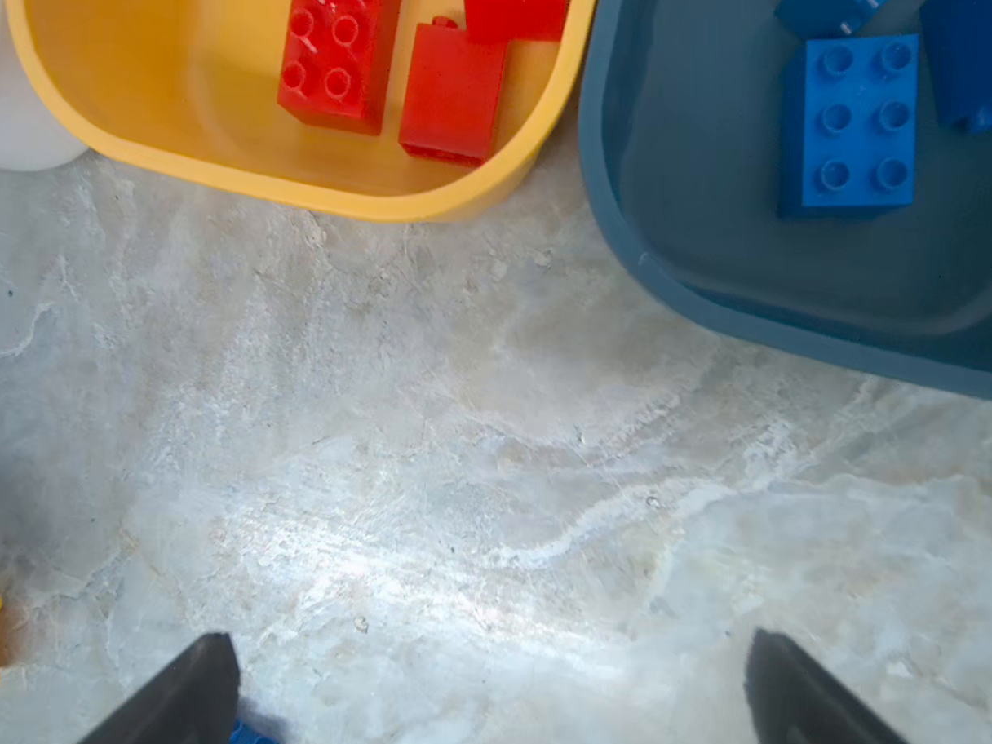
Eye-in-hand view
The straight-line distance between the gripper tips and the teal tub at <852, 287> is 167 mm.
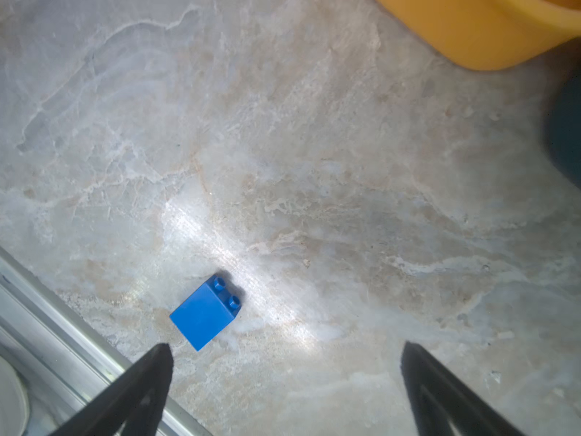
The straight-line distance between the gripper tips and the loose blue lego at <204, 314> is 96 mm.
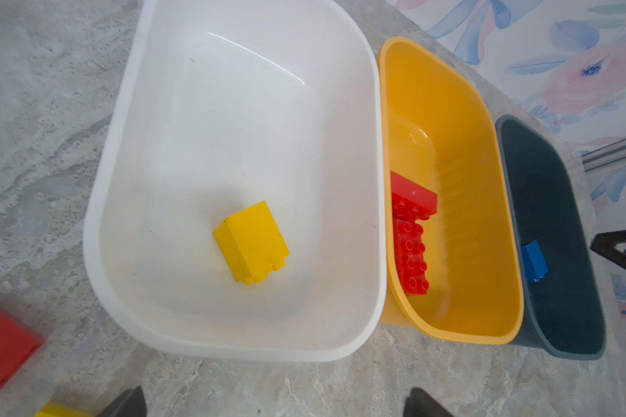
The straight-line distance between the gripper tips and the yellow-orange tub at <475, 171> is 318 mm.
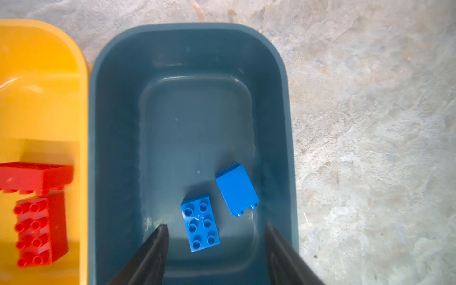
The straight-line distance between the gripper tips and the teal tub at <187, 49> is 150 mm.
